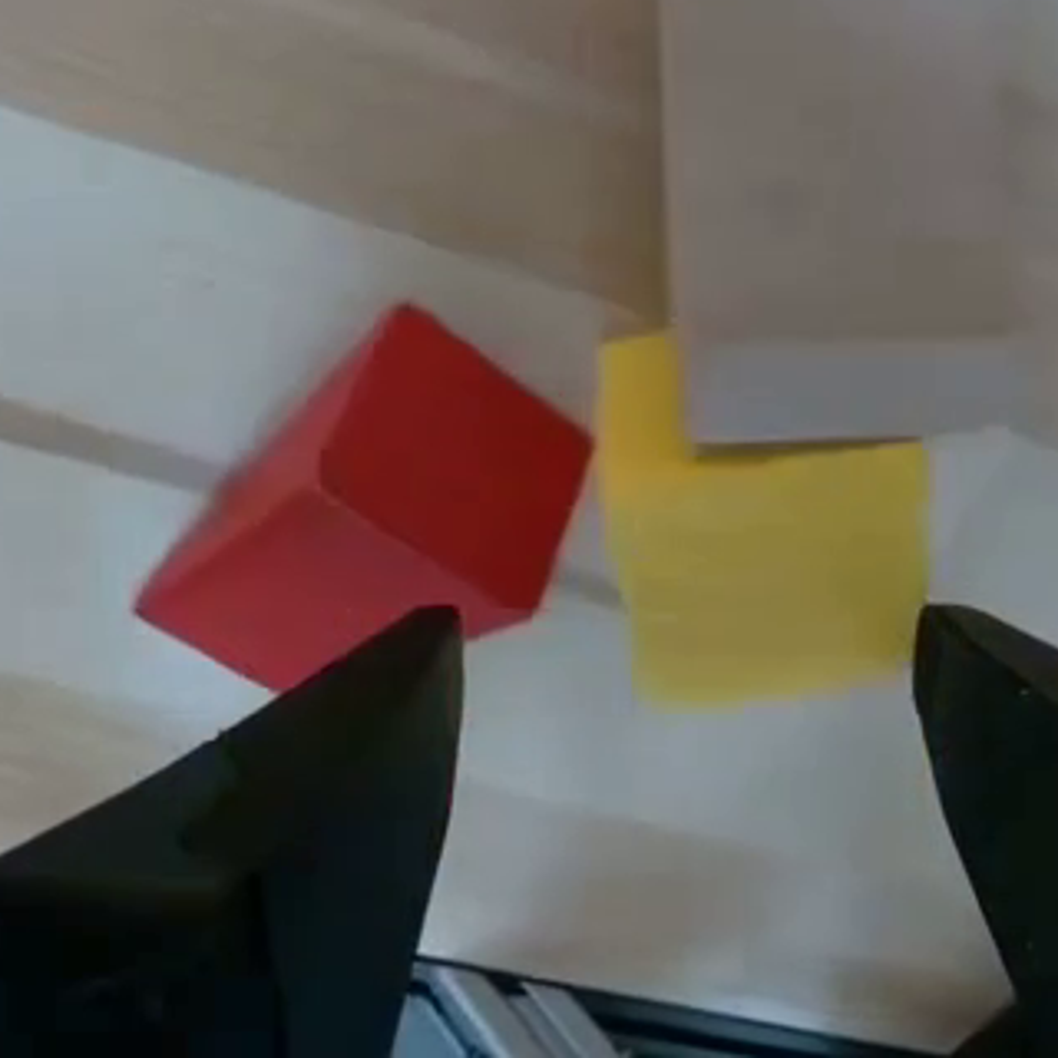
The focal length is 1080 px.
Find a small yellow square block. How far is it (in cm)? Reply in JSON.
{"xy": [768, 550], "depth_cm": 10.4}
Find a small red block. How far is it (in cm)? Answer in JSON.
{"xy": [378, 497], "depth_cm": 11.0}
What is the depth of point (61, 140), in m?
0.113
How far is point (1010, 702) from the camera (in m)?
0.086
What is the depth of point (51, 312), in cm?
12.5
